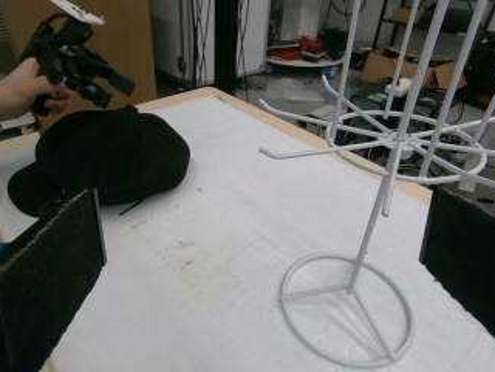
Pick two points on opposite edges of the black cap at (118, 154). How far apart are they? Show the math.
Real size ≈ 26.1 cm
Edge pixels: (20, 169), (185, 144)
Size in pixels = √((185 - 20)² + (169 - 144)²) = 167 px
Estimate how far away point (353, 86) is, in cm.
268.5
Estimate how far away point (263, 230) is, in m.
0.45
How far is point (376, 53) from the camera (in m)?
2.65
